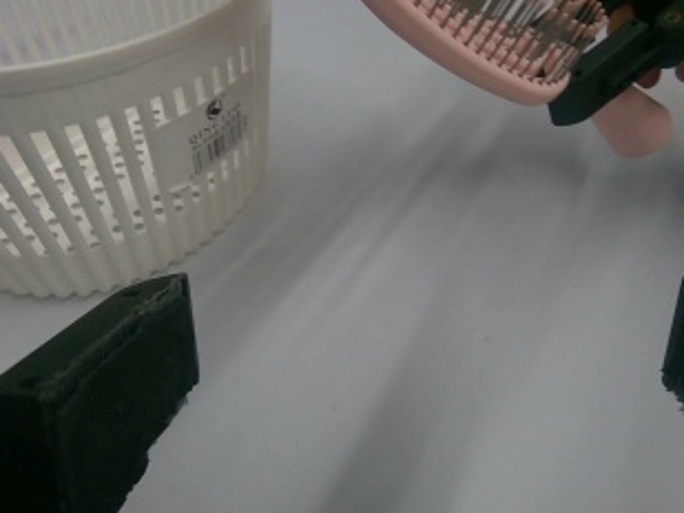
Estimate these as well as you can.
How far from the camera would you say the spot at <419, 40> is? I need it in metres.
0.114

Which is closest to the camera between the spot at <612, 396> and the spot at <530, 98>?
spot at <530, 98>

Say the depth of the spot at <583, 268>. I need it in metres.
0.236

How far is the spot at <189, 206> from where the picture was taken? I need it in metres.
0.192

